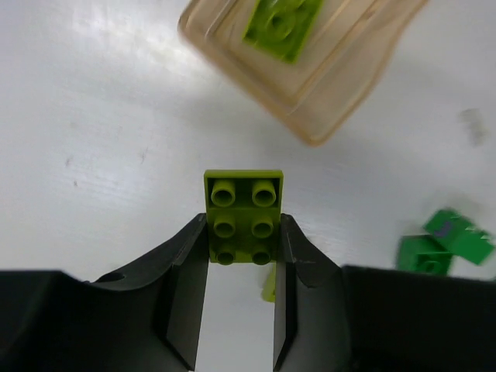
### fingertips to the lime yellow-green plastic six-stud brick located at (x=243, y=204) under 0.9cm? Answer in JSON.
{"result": false}

